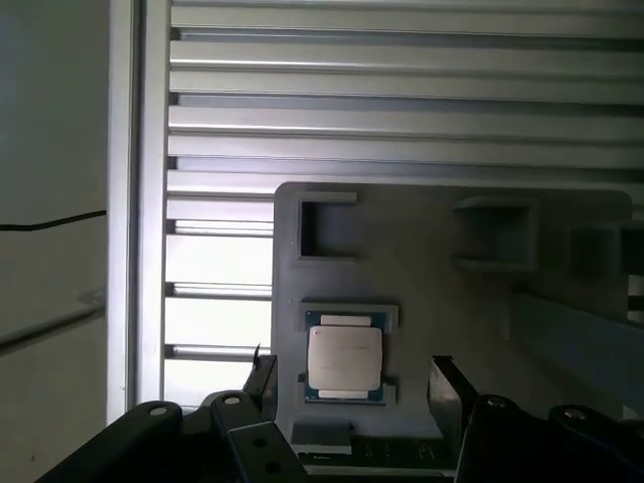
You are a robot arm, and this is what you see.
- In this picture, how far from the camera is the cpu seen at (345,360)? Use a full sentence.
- The cpu seen at (345,360) appears at a camera distance of 0.228 m.
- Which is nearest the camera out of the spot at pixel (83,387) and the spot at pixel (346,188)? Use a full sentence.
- Weighing the spot at pixel (83,387) against the spot at pixel (346,188) for camera distance, the nearer is the spot at pixel (346,188).
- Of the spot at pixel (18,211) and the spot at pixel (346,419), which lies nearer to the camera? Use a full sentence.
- Between the spot at pixel (18,211) and the spot at pixel (346,419), the lens is nearest to the spot at pixel (346,419).
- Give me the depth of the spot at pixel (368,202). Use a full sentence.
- Looking through the camera, the spot at pixel (368,202) is about 0.240 m away.
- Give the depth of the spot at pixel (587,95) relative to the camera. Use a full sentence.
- The distance between the lens and the spot at pixel (587,95) is 0.242 m.
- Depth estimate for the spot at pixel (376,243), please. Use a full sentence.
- The spot at pixel (376,243) lies at roughly 0.240 m from the camera.
